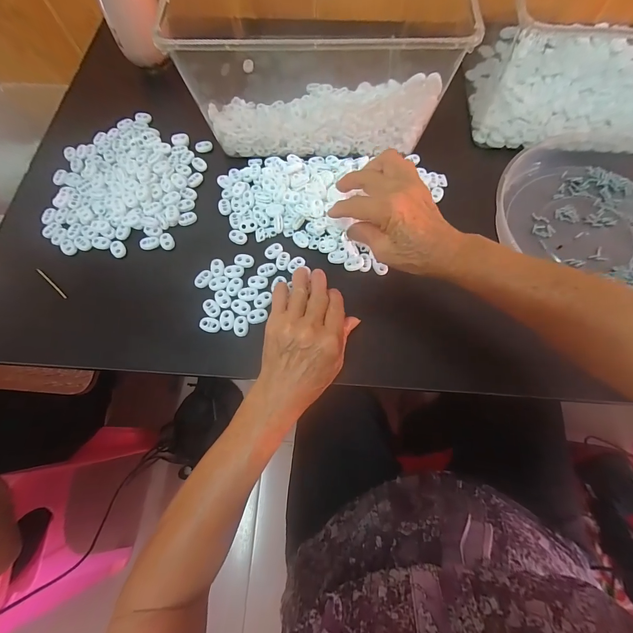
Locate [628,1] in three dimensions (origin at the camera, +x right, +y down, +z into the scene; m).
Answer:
(0.484, -0.489, 0.484)

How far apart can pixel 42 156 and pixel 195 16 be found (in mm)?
292

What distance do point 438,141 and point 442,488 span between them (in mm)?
453

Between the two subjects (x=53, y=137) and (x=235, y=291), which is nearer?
(x=235, y=291)

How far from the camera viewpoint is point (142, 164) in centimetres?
39.9

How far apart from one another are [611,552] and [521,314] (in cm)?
55.5

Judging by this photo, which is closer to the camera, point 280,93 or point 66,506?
point 280,93

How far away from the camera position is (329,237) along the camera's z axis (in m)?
0.363

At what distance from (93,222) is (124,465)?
757 mm

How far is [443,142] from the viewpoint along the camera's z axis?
0.435 m

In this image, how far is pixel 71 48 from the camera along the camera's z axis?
597 millimetres

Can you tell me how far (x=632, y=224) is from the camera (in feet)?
1.226

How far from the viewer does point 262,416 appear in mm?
277

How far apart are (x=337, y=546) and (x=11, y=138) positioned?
910mm

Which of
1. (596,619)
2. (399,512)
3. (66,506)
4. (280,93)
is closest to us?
(596,619)

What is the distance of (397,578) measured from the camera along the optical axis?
249mm

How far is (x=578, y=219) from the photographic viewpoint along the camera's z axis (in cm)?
37.7

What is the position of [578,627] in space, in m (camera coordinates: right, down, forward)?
(0.163, 0.193, 0.193)

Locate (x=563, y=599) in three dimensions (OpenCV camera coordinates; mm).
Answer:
(164, 188, 208)

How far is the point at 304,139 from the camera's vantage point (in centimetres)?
39.0

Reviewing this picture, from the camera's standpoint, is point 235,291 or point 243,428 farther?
point 235,291

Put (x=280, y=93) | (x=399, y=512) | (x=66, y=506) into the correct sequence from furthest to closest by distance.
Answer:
(x=66, y=506), (x=280, y=93), (x=399, y=512)

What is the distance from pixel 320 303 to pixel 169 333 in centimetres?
47.6
